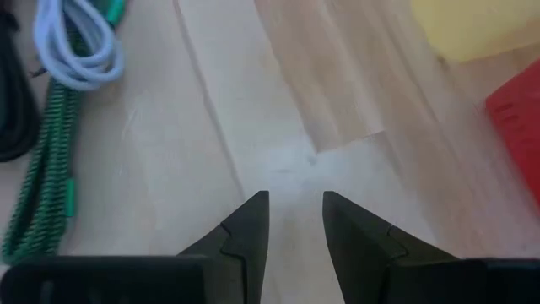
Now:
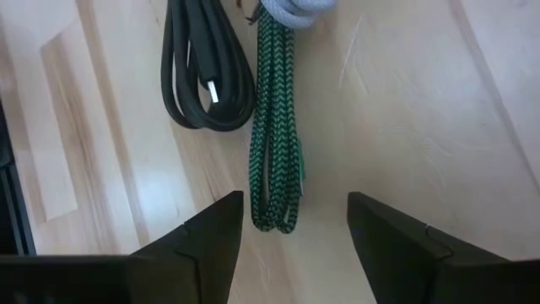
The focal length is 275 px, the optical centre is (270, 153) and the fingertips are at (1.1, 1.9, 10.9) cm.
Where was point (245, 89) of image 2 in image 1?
[25, 127]
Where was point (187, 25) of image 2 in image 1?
out of view
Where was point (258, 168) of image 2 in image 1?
[26, 198]
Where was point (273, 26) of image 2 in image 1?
[61, 87]
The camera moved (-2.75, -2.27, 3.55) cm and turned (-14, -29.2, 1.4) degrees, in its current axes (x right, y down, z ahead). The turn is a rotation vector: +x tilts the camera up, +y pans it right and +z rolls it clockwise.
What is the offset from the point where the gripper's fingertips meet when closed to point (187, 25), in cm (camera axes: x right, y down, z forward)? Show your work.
In image 1: out of view, so can't triangulate
Estimated depth ≈ 11.3 cm
Right of the camera = (x - centre x) * depth / focal length = (187 - 270) * 11.3 / 275 = -3.4 cm
Down from the camera = (y - centre y) * depth / focal length = (25 - 153) * 11.3 / 275 = -5.3 cm
Offset = (right, down, depth) - fingertips = (-3.4, -5.3, 11.3) - (1.1, 1.9, 10.9) = (-4.5, -7.2, 0.4) cm
Between the fingers? no
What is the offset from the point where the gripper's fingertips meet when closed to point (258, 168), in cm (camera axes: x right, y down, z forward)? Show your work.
In image 1: (26, 198)
Lens distortion: small
Corrected for the turn = (26, 198) rotated by (14, 29.2, -1.4) degrees = (211, 130)
Disparity in x = 211 - 258 = -47 px
Pixels from centre = 211 - 270 = -59 px
Depth = (focal length * move right - pixels from centre * move ahead) / disparity = (275 * (-2.75) - (-59) * 3.55) / (-47) = (-756.25 - (-209.45)) / (-47) = -546.8 / (-47) = 11.6 cm
Right of the camera = (x - centre x) * depth / focal length = (258 - 270) * 11.6 / 275 = -0.5 cm
Down from the camera = (y - centre y) * depth / focal length = (168 - 153) * 11.6 / 275 = 0.6 cm
Offset = (right, down, depth) - fingertips = (-0.5, 0.6, 11.6) - (1.1, 1.9, 10.9) = (-1.6, -1.3, 0.7) cm
Between the fingers? maybe
